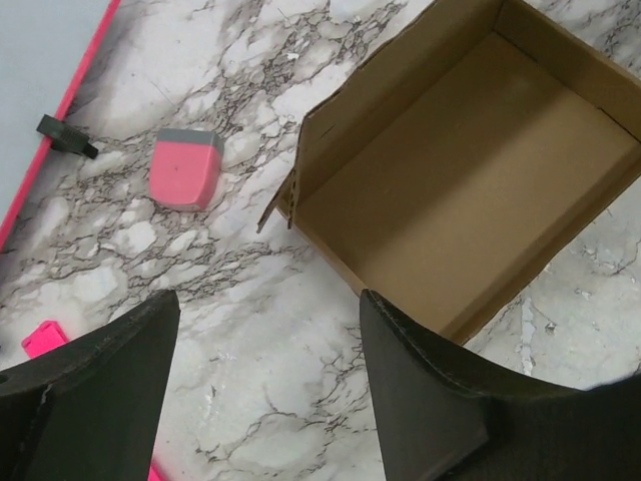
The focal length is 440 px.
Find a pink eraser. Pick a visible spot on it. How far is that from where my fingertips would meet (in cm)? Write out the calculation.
Where the fingertips would meet: at (267, 300), depth ≈ 14.9 cm
Pink eraser: at (188, 149), depth ≈ 28.8 cm
Forward = object depth - fingertip depth = 28.8 - 14.9 = 13.9 cm
Right of the fingertips ≈ -5.9 cm
Down from the fingertips ≈ -8.2 cm
Total distance = √(forward² + right² + down²) = √(13.9² + (-5.9)² + (-8.2)²) = 17.2 cm
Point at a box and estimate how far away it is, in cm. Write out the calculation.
Location: (486, 132)
Opposite edges: (340, 272), (581, 41)
Apparent size = √((581 - 340)² + (272 - 41)²) = 334 px
True size ≈ 20.2 cm
Distance = focal length × true size / apparent size = 440 × 20.2 / 334 = 26.6 cm
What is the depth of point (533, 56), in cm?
28.5
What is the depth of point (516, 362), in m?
0.25
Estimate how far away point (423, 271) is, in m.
0.27
